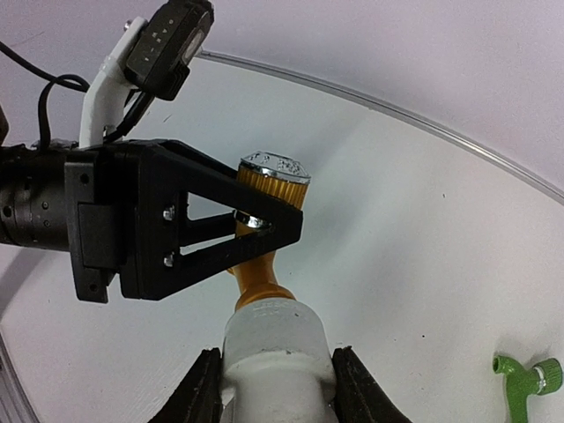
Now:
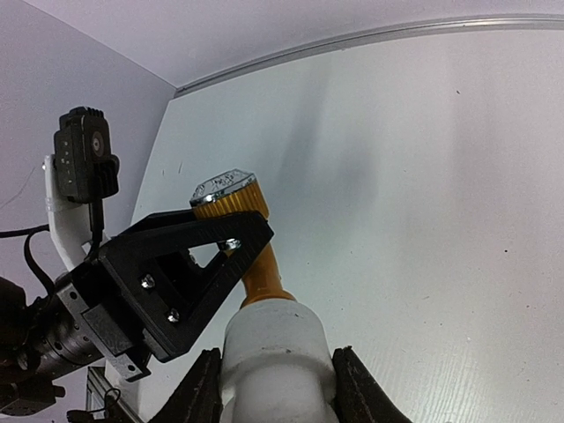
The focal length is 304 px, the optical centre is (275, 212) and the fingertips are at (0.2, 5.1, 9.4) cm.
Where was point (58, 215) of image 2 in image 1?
[107, 81]
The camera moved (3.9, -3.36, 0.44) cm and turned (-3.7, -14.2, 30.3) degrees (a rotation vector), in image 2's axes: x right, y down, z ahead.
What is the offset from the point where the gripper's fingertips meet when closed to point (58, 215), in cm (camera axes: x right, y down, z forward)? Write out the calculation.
Match in image 1: (107, 81)
Lens distortion: too large to triangulate
Estimated depth: about 13.9 cm
Right of the camera: about -12.0 cm
Down from the camera: about 0.2 cm
From the fingertips = (right, down, depth) - fingertips = (-12.0, 0.2, 13.9) - (0.2, 5.1, 9.4) = (-12.2, -4.9, 4.5) cm
If I closed now, would that point be between the fingertips? no
